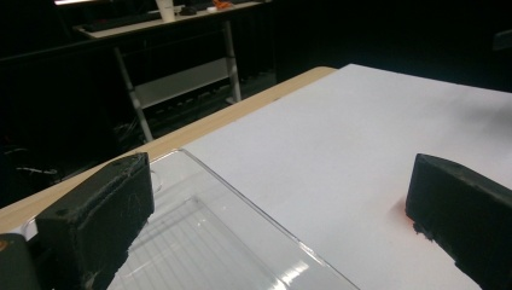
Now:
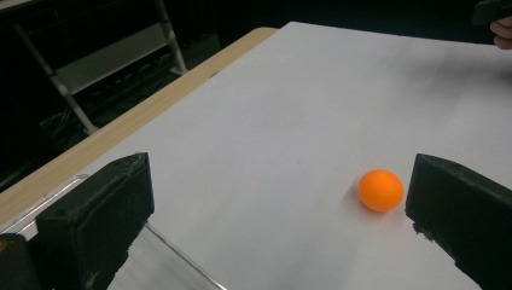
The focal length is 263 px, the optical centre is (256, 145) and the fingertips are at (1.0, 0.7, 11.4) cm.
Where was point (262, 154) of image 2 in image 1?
[316, 165]
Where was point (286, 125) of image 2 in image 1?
[341, 145]
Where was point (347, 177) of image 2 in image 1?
[395, 191]
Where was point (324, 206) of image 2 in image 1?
[371, 212]
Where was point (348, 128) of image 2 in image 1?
[399, 154]
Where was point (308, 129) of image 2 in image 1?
[361, 151]
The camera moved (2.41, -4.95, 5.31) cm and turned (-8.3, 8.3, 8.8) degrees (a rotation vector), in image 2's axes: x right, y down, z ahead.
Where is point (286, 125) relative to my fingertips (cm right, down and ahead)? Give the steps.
Same point in image 1: (341, 145)
Lens distortion: small
Without the rotation = (341, 145) rotated by (8.3, -8.3, -8.8) degrees = (298, 97)
Disparity in y = 97 - 125 = -28 px
Pixels from centre = 97 - 145 = -48 px
Depth = (focal length * move down - pixels from centre * move ahead) / disparity = (263 * (-4.95) - (-48) * 5.31) / (-28) = (-1301.85 - (-254.88)) / (-28) = -1046.97 / (-28) = 37.4 cm
Right of the camera = (x - centre x) * depth / focal length = (286 - 256) * 37.4 / 263 = 4.3 cm
Down from the camera = (y - centre y) * depth / focal length = (125 - 145) * 37.4 / 263 = -2.8 cm
From the fingertips = (right, down, depth) - fingertips = (4.3, -2.8, 37.4) - (1.0, 0.7, 11.4) = (3.3, -3.5, 26.0) cm
Is that point where the fingertips would close? no
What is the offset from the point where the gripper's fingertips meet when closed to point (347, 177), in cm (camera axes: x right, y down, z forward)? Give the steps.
Same point in image 1: (395, 191)
Lens distortion: small
Without the rotation = (395, 191) rotated by (8.3, -8.3, -8.8) degrees = (351, 134)
Disparity in y = 134 - 177 = -43 px
Pixels from centre = 134 - 145 = -11 px
Depth = (focal length * move down - pixels from centre * move ahead) / disparity = (263 * (-4.95) - (-11) * 5.31) / (-43) = (-1301.85 - (-58.41)) / (-43) = -1243.44 / (-43) = 28.9 cm
Right of the camera = (x - centre x) * depth / focal length = (347 - 256) * 28.9 / 263 = 10.0 cm
Down from the camera = (y - centre y) * depth / focal length = (177 - 145) * 28.9 / 263 = 3.5 cm
From the fingertips = (right, down, depth) - fingertips = (10.0, 3.5, 28.9) - (1.0, 0.7, 11.4) = (9.0, 2.8, 17.5) cm
Is that point where the fingertips would close? no
